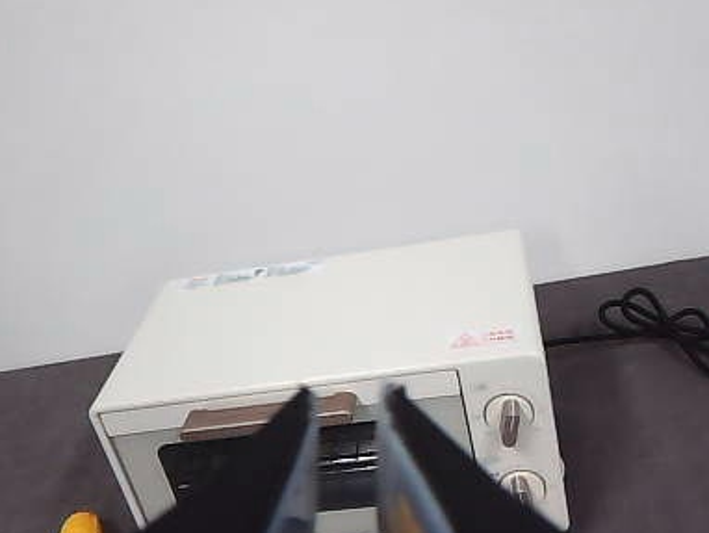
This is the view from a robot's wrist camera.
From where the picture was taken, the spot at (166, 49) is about 960 mm away.
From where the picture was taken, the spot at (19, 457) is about 973 mm away.
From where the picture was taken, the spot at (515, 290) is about 685 mm away.
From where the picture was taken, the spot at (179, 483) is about 704 mm away.
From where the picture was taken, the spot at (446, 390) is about 627 mm away.
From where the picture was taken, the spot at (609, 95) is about 969 mm away.
